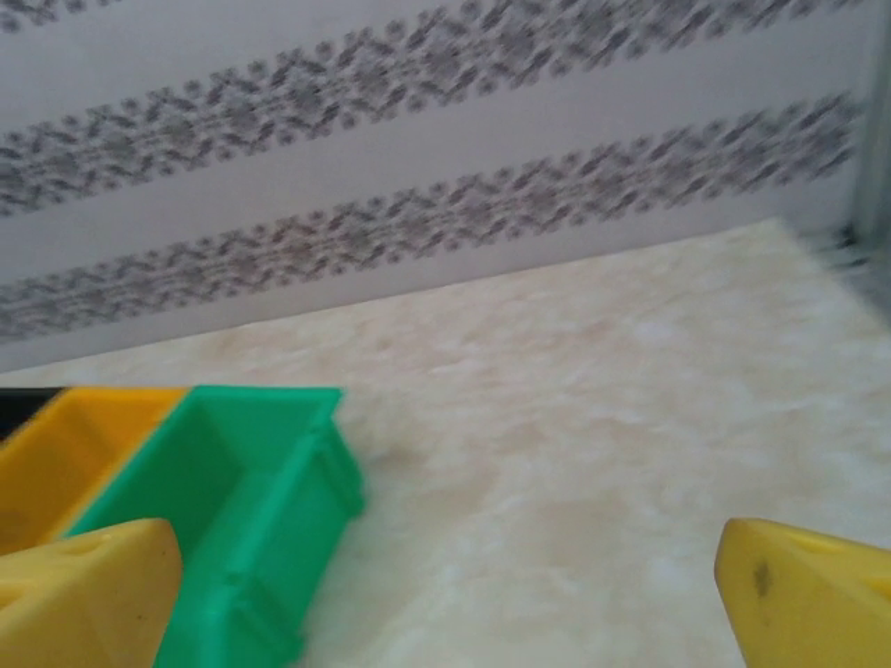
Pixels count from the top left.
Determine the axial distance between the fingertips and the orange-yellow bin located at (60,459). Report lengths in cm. 22.6 centimetres
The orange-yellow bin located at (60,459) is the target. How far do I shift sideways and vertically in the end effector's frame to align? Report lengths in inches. 10.2 inches left, then 6.3 inches down
